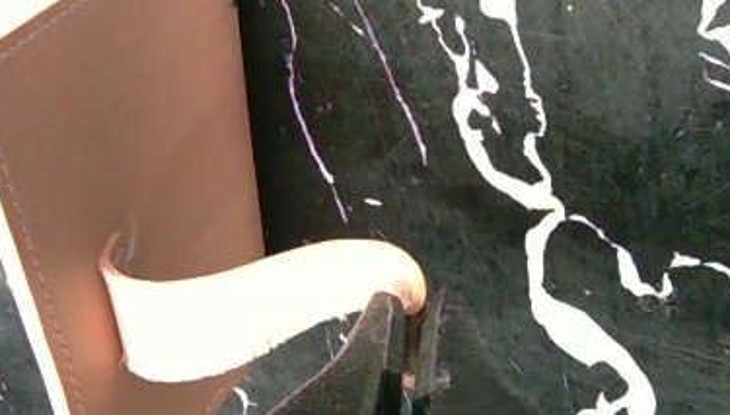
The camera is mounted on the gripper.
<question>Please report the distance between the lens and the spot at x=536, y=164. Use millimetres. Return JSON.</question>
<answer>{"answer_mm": 162}</answer>
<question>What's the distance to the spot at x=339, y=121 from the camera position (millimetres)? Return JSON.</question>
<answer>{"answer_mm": 187}</answer>
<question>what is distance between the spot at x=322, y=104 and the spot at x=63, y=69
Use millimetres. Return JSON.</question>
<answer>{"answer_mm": 64}</answer>
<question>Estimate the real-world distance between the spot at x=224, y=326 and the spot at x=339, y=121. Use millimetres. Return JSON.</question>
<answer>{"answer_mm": 60}</answer>
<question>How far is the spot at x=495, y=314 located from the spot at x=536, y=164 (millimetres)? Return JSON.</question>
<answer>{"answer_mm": 39}</answer>
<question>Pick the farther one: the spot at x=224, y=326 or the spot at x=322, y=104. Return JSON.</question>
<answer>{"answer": "spot at x=322, y=104"}</answer>
